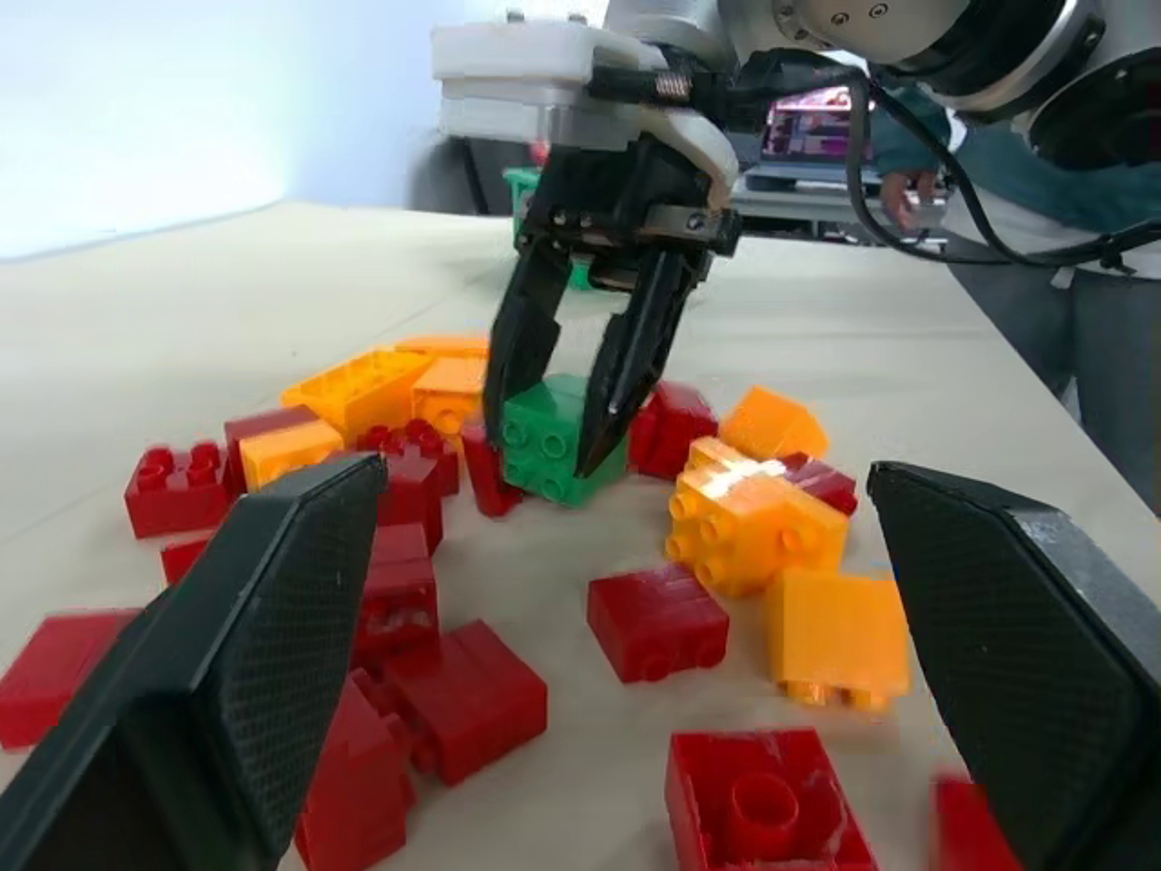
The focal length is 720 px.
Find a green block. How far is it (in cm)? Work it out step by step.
Position in the image: (541, 418)
Opposite edges: (520, 394), (590, 495)
Apparent span = √((590 − 520)² + (495 − 394)²) = 123 px
Actual span ≈ 4.3 cm
Depth = focal length × actual span / apparent span = 720 × 4.3 / 123 = 25.2 cm
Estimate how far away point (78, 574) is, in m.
0.22
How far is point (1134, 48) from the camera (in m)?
0.24
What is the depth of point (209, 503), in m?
0.24
